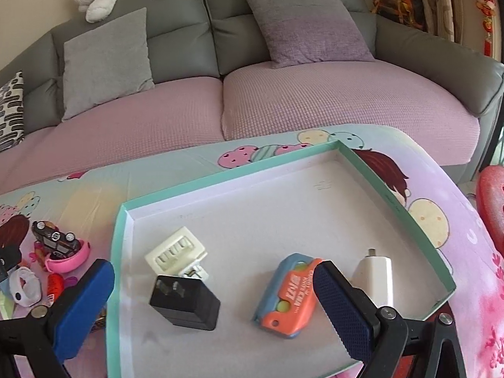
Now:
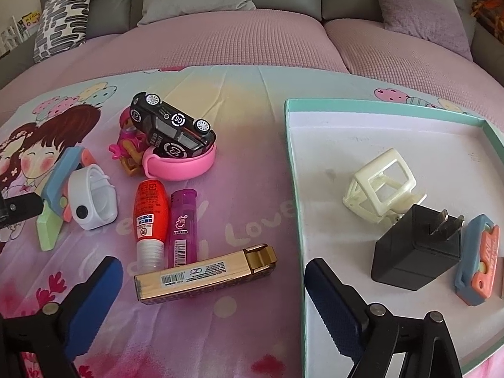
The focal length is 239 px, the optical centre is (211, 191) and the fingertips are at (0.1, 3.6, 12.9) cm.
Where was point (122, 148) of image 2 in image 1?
[36, 254]
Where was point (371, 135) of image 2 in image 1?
[197, 208]
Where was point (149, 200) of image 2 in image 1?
[51, 286]
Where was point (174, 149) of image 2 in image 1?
[58, 254]
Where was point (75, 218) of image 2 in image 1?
[15, 300]
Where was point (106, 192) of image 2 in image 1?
[33, 282]
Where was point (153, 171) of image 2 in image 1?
[51, 268]
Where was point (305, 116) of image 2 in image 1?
[139, 210]
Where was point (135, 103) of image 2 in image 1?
[32, 229]
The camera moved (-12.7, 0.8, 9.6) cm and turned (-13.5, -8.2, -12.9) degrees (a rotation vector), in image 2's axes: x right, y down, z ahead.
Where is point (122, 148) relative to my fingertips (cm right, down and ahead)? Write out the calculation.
In image 1: (36, 254)
Lens distortion: too large to triangulate
Depth by eye ≈ 19.5 cm
Right of the camera ≈ -7.8 cm
Down from the camera ≈ -3.8 cm
From the fingertips = (right, down, depth) − fingertips = (-7.8, -3.8, 19.5) − (0.1, 3.6, 12.9) = (-7.9, -7.4, 6.6) cm
Between the fingers? no
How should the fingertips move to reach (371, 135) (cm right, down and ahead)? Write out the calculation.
In image 1: (197, 208)
Lens distortion: too large to triangulate
Depth by eye ≈ 18.5 cm
Right of the camera ≈ 15.2 cm
Down from the camera ≈ -5.3 cm
From the fingertips = (right, down, depth) − fingertips = (15.2, -5.3, 18.5) − (0.1, 3.6, 12.9) = (15.1, -8.9, 5.6) cm
Between the fingers? no
